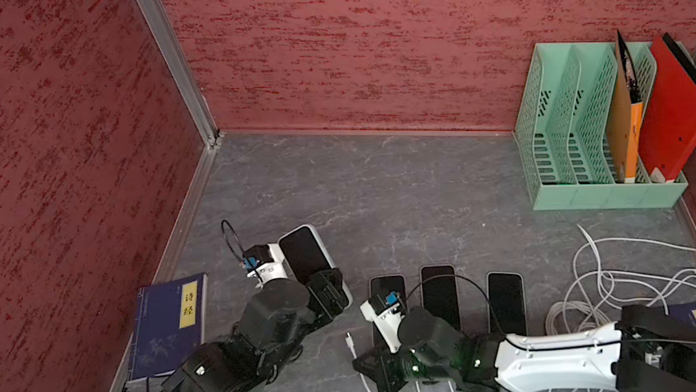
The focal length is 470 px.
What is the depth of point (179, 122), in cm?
113.3
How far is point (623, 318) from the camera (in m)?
0.499
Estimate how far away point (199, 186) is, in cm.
116.5
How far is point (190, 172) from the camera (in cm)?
120.1
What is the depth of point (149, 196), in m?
0.994
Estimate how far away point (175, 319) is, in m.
0.898
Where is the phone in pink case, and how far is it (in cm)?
(438, 291), 92.2 cm
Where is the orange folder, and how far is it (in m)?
(627, 130), 0.916 m
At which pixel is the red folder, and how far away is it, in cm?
(667, 138), 95.0 cm
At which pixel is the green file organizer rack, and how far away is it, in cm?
(572, 151), 118.6 cm
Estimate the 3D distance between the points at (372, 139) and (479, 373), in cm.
73.0
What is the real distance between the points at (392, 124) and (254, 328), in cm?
79.5
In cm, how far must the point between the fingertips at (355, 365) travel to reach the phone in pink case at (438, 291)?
22.0
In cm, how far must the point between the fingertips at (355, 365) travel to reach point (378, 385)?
9.3
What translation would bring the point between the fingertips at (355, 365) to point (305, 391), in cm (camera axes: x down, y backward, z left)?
6.3, -4.6, 9.4
